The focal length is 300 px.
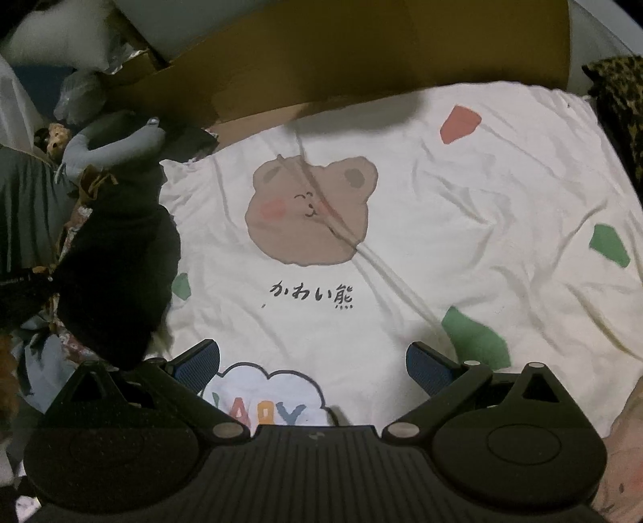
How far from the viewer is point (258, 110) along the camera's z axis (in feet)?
1.930

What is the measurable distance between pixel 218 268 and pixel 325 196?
6.72 inches

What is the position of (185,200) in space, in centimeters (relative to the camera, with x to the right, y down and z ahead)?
(-23.9, -12.9, 49.8)

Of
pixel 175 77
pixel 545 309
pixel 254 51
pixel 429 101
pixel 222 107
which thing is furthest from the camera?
pixel 222 107

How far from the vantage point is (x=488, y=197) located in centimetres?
27.2

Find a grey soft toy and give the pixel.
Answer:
(109, 149)

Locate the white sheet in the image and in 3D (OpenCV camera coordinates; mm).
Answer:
[462, 225], at (144, -46, 273)

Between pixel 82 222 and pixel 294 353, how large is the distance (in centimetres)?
48.7

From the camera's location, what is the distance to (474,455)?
4.4cm

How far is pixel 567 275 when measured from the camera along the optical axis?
203 mm

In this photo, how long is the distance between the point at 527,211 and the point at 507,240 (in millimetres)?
44

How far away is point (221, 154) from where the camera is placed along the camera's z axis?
1.720ft

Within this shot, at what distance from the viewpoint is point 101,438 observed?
43 millimetres

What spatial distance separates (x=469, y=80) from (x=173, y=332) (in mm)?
585

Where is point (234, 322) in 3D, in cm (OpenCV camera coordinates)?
(-9.9, 5.9, 34.2)

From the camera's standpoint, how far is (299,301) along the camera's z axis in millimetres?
317

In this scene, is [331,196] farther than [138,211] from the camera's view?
No

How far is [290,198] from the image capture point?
386mm
